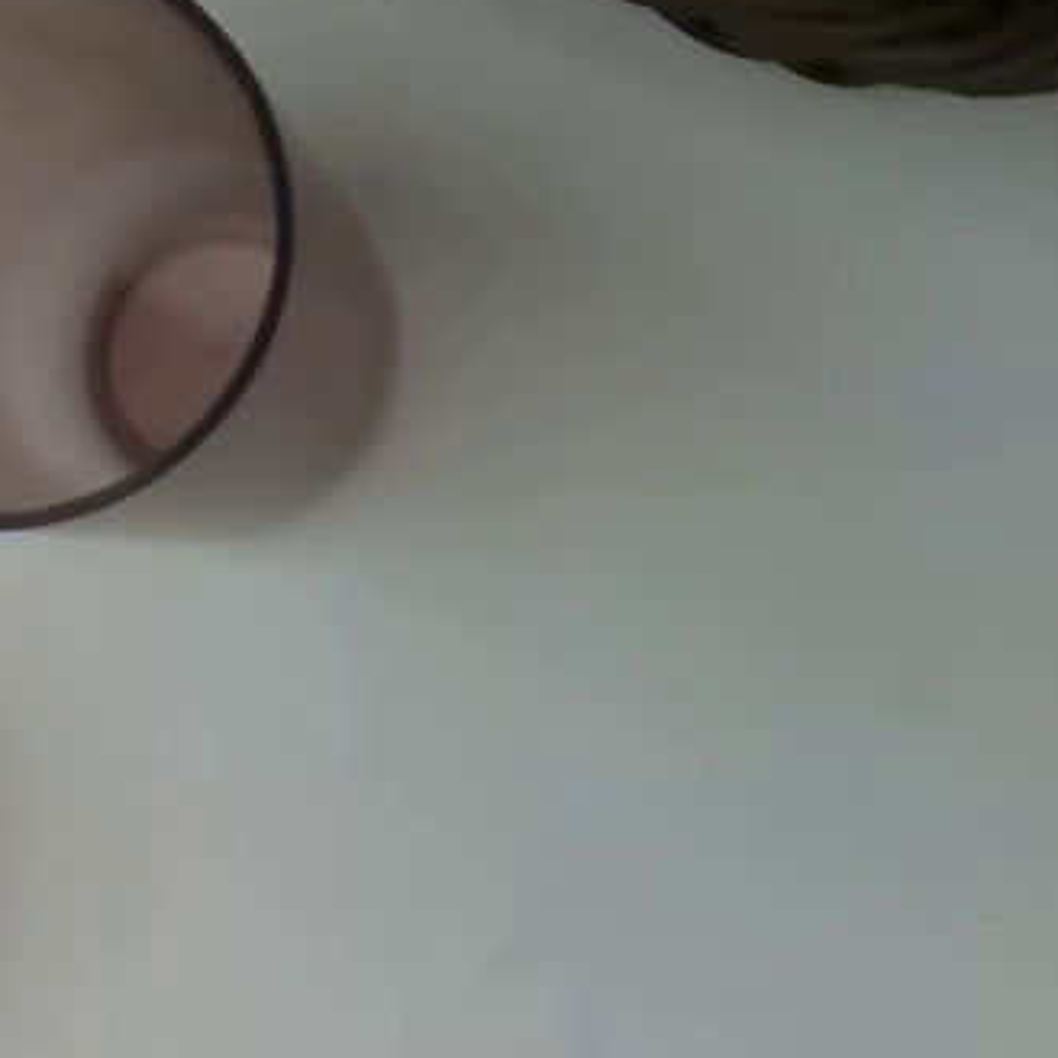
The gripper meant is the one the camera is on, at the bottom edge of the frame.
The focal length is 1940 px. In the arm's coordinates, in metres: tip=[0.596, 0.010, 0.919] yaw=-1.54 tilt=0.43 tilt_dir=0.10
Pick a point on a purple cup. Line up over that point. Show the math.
Purple cup: pixel (1, 237)
Where the gripper would land: (625, 770)
Error right in the image ≈ -0.089 m
Error up in the image ≈ 0.080 m
Image right, in the arm's axes = (cos(yaw), sin(yaw)) = (cos(-1.54), sin(-1.54)) = (0.031, -1.000)
Image up, in the arm's axes = (-sin(yaw), cos(yaw)) = (1.000, 0.031)
Move = error right · image right + error up · image up = -0.089 · (0.031, -1.000) + 0.080 · (1.000, 0.031) = (0.077, 0.091) m
Target = tip + move = (0.596, 0.010) + (0.077, 0.091) = (0.673, 0.101) m
Distance to move = √(0.077² + 0.091²) = 0.119 m
Lined up before the move (within 0.02 m)? 0.119 ≥ 0.02, so no
